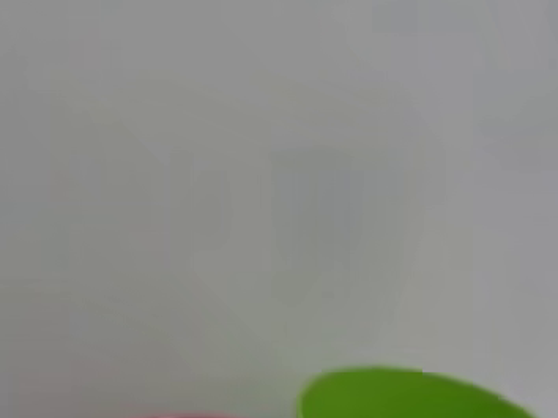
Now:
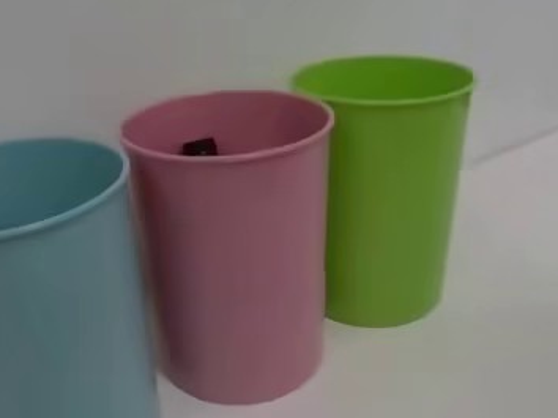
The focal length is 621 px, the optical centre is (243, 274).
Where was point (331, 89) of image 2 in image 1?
[345, 404]
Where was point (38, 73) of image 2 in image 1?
out of view
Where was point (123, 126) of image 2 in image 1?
out of view
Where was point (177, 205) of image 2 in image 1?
out of view
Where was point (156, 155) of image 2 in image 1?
out of view
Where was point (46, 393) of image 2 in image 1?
out of view
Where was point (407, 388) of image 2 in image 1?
out of view
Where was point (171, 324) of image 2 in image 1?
out of view
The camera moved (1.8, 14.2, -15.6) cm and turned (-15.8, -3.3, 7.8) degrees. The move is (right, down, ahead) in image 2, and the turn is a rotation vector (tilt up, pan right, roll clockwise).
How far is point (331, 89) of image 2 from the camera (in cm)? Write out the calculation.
Same point in image 1: (345, 404)
Lens distortion: small
With the camera's turn undone = (345, 404) rotated by (15.8, 3.3, -7.8) degrees = (385, 214)
Disparity in y = 214 - 89 = 125 px
Pixels from centre = 214 - 274 = -60 px
Depth = (focal length × move down - pixels from centre × move ahead) / disparity = (621 × 14.2 - (-60) × (-15.6)) / 125 = (8818.2 - 936) / 125 = 7882.2 / 125 = 63.1 cm
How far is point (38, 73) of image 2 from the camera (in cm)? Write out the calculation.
Same point in image 1: out of view, so can't triangulate
Estimated depth ≈ 52.2 cm
